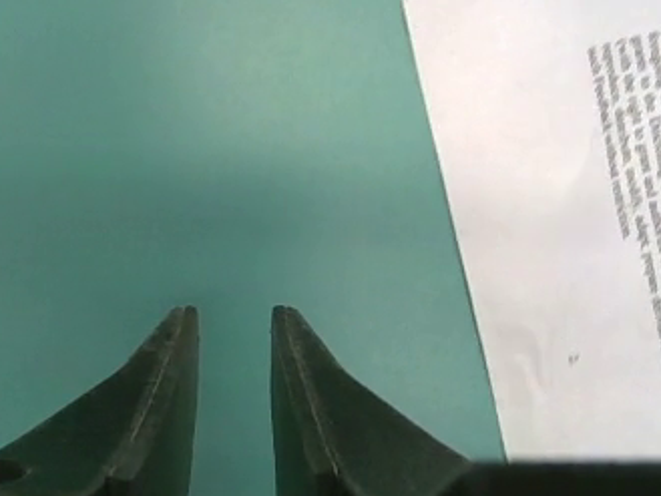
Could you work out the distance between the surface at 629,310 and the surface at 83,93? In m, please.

0.160 m

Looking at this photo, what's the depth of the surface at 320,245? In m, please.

0.217 m

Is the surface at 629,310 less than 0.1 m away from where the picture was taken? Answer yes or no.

no

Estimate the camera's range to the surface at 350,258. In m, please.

0.218 m

